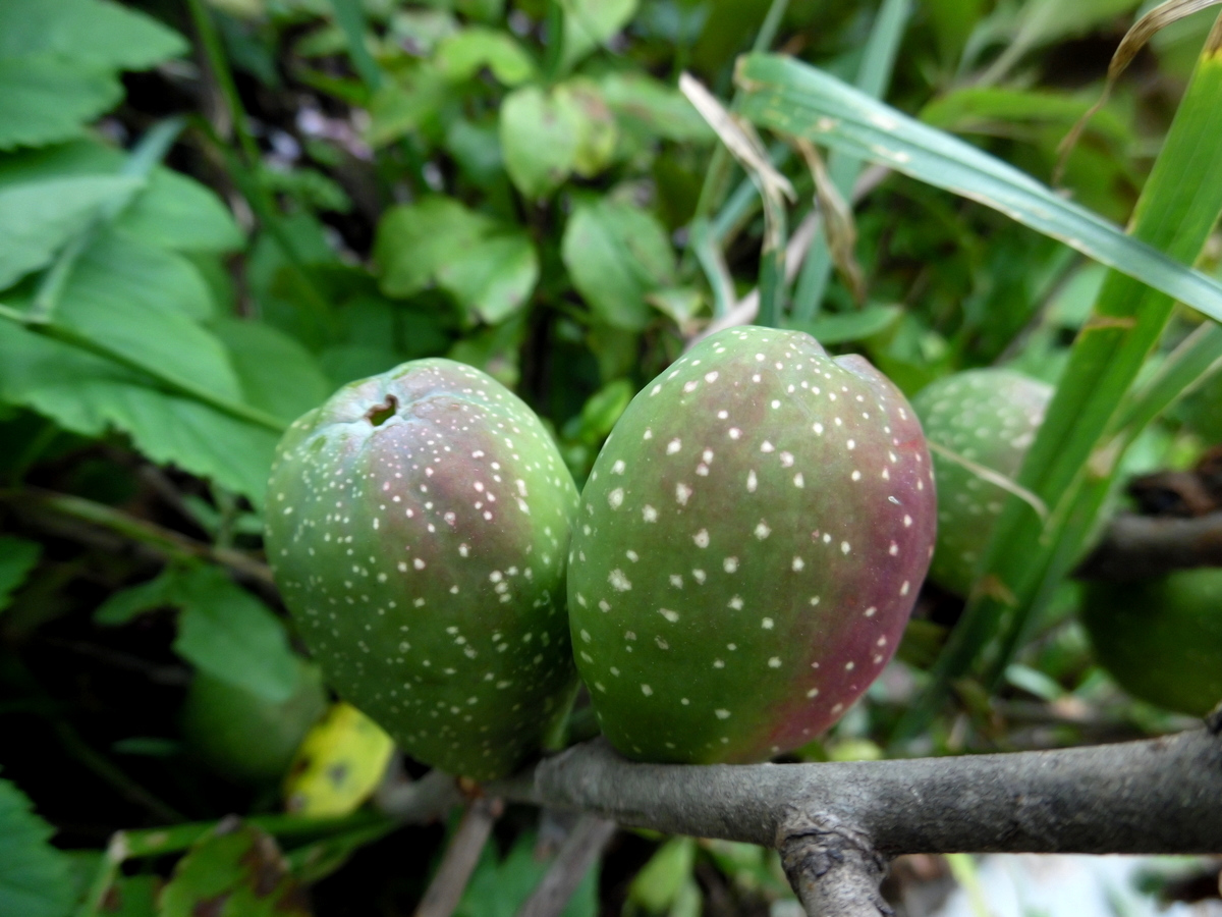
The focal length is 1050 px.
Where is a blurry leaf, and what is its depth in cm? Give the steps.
Location: (456, 257)
Edge pixels: (378, 231), (536, 281)
Size in pixels = sqrt((536 - 378)**2 + (281 - 231)**2) = 166 px
Real size ~ 3.5 cm
Depth = focal length * real size / size in pixels = 1050 * 3.5 / 166 = 22.1 cm
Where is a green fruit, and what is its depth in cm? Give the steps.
Location: (747, 548)
Edge pixels: (660, 757), (825, 354)
Size in pixels = sqrt((825 - 660)**2 + (757 - 354)**2) = 435 px
Real size ~ 4.6 cm
Depth = focal length * real size / size in pixels = 1050 * 4.6 / 435 = 11.1 cm
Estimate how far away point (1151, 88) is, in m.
0.276
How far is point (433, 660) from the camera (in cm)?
12.4
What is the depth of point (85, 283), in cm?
16.7
